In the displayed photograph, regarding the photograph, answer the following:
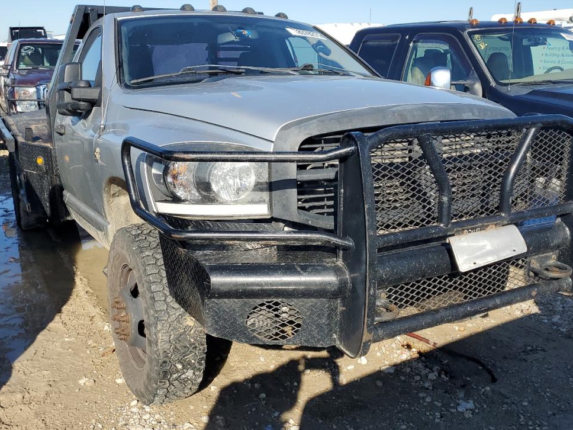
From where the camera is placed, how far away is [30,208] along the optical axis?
18.4 ft

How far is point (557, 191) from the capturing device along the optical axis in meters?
2.78

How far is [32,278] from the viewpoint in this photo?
4.90 meters

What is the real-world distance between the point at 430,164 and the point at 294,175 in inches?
21.0

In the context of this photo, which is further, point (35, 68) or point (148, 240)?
point (35, 68)

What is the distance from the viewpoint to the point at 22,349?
12.1 feet

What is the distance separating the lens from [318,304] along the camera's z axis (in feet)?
7.57

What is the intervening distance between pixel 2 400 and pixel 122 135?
4.89ft

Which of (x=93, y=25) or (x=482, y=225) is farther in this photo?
(x=93, y=25)

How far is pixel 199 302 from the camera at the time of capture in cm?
232

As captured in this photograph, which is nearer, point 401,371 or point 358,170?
point 358,170

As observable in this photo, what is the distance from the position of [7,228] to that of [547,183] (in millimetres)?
5396

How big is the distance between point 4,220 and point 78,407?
13.6 feet

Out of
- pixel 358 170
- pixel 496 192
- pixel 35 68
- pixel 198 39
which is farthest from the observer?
pixel 35 68

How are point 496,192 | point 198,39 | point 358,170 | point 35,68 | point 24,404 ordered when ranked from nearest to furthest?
point 358,170 → point 496,192 → point 24,404 → point 198,39 → point 35,68

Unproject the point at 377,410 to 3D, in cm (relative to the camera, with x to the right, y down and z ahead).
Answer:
(45, 97, 298)

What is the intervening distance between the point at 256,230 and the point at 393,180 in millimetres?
587

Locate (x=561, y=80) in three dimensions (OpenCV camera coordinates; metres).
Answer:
(2.55, -1.24, 5.51)

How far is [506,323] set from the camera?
12.9 ft

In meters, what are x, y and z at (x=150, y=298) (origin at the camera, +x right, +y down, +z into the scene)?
(-0.60, 0.37, 2.69)

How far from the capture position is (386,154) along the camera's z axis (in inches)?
94.4

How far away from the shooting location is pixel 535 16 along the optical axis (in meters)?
12.8

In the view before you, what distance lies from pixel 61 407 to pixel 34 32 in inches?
696
